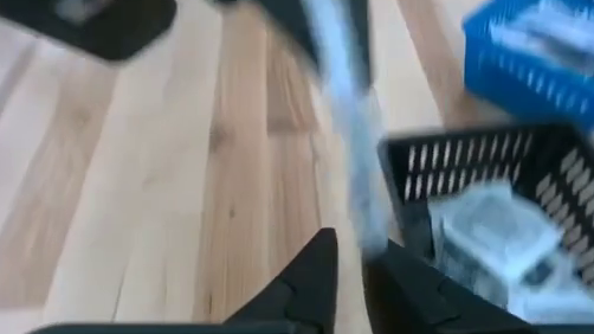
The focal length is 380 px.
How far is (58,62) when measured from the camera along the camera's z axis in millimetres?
368

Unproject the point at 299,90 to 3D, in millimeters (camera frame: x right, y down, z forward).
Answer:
(3, -62, 315)

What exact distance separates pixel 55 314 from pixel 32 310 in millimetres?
14

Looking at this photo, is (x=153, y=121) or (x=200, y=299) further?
(x=153, y=121)

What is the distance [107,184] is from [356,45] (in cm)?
23.5

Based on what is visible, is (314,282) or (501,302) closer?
(314,282)

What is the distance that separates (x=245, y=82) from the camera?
32.7 centimetres

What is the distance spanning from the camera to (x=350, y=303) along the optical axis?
8.13 inches

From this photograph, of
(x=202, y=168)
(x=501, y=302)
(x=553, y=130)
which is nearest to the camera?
(x=501, y=302)

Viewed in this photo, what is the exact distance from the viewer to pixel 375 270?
86mm

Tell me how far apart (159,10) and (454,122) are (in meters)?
0.213

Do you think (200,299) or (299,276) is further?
(200,299)

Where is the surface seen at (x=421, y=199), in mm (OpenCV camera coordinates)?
(78, 20, 236)

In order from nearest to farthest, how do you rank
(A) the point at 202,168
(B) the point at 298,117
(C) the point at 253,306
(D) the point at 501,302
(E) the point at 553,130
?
1. (C) the point at 253,306
2. (D) the point at 501,302
3. (E) the point at 553,130
4. (A) the point at 202,168
5. (B) the point at 298,117

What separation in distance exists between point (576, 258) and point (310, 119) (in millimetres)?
190

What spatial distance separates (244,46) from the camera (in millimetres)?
357

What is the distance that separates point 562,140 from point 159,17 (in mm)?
212

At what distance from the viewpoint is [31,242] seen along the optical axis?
0.818 feet

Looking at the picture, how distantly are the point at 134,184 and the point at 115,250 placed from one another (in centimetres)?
5.0

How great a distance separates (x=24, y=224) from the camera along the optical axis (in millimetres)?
258

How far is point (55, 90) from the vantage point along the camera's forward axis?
343mm

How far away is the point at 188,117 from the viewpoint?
0.306 m

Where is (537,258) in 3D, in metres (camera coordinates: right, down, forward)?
(0.122, 0.046, 0.187)
